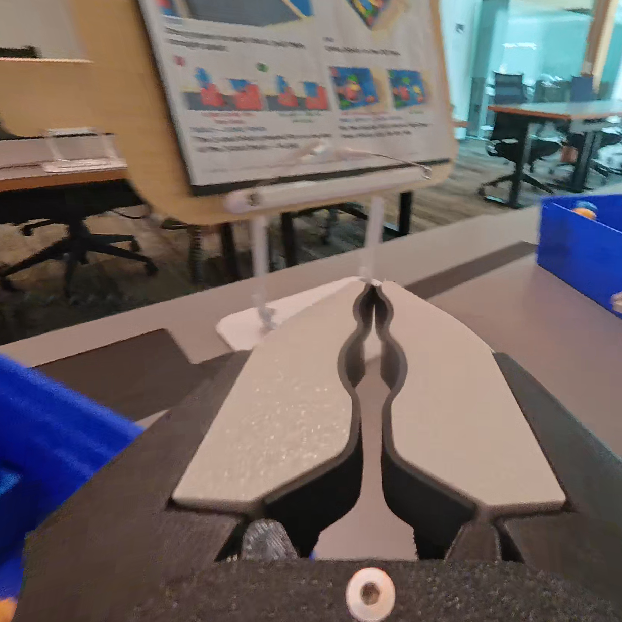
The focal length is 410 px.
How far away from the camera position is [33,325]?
1.949 m

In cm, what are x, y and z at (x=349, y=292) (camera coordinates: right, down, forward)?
(1.2, -0.5, 11.6)

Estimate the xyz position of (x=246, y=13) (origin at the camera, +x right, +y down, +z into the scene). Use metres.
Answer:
(-0.045, -0.232, 0.332)

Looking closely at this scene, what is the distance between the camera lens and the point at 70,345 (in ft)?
1.561

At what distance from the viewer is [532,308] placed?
484 mm

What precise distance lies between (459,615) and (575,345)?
0.462 m

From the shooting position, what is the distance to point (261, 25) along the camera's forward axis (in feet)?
1.111

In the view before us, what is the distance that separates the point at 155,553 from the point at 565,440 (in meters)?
0.068

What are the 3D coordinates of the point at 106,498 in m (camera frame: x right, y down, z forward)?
(-0.030, 0.029, 0.069)

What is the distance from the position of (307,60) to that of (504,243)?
1.601ft

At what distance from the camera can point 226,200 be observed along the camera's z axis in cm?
34.2

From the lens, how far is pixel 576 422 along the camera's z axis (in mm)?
70

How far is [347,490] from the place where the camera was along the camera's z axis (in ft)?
0.236

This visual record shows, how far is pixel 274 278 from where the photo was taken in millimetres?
597

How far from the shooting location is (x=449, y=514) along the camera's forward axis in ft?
0.207
